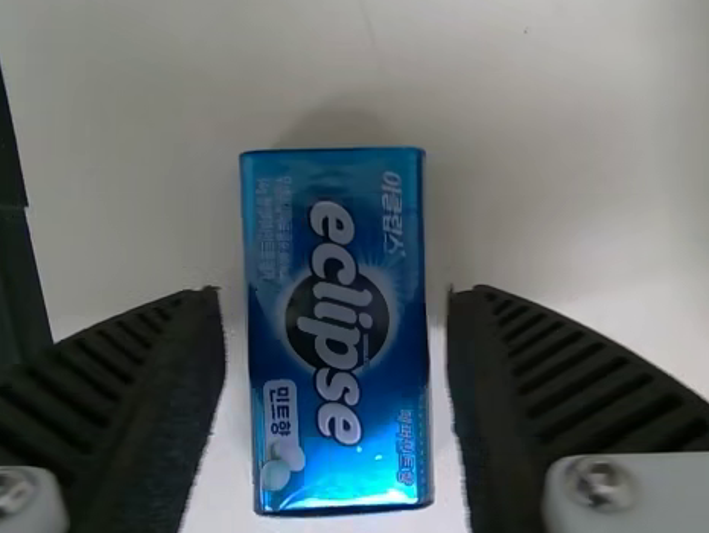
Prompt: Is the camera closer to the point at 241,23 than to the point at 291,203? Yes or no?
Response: no

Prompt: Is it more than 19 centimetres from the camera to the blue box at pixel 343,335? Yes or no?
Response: no

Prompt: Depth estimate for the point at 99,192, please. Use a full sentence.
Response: Relative to the camera, the point at 99,192 sits at a depth of 14.4 centimetres.

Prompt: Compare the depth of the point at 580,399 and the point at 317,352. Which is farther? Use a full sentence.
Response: Looking at the point at 580,399 and the point at 317,352, the one further back is the point at 317,352.

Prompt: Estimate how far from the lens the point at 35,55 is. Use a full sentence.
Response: From the viewpoint of this photo, the point at 35,55 is 14.2 centimetres away.

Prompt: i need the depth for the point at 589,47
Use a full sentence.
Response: The photo places the point at 589,47 at a depth of 14.3 centimetres.

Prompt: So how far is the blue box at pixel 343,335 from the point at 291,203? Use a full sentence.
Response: The real-world distance between the blue box at pixel 343,335 and the point at 291,203 is approximately 2.5 centimetres.

